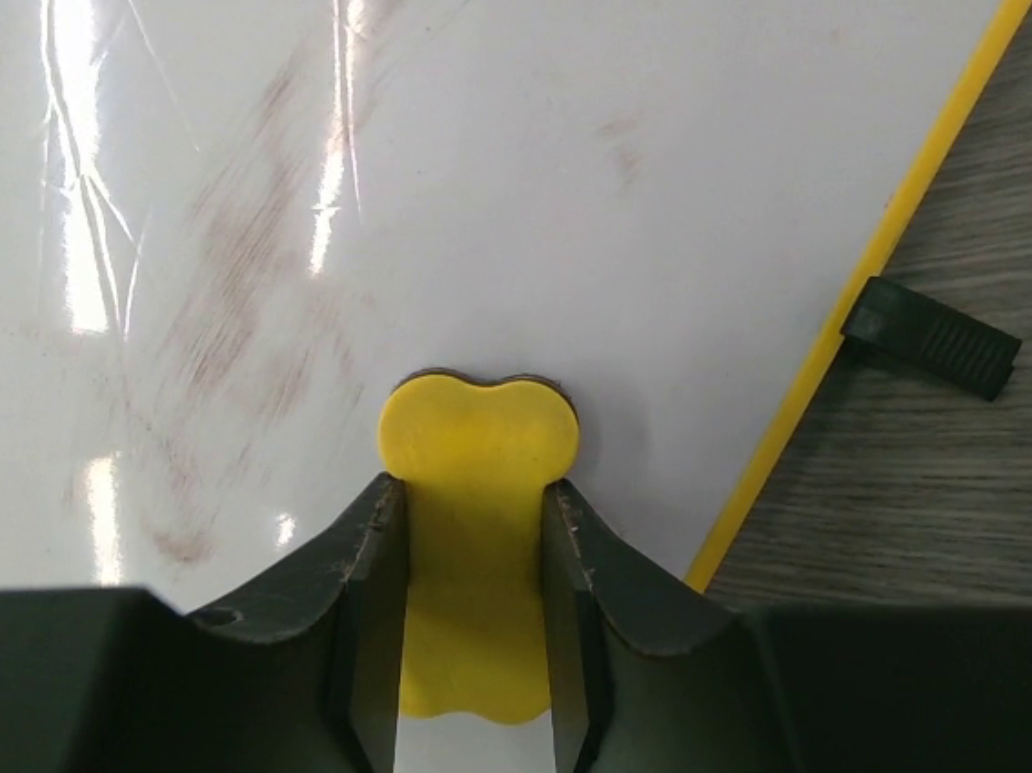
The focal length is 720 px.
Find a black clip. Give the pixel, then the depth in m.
x=934, y=335, 0.142 metres
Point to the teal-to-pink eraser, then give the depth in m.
I can't tell, because I don't see any teal-to-pink eraser.
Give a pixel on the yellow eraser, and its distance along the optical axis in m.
x=472, y=479, 0.131 metres
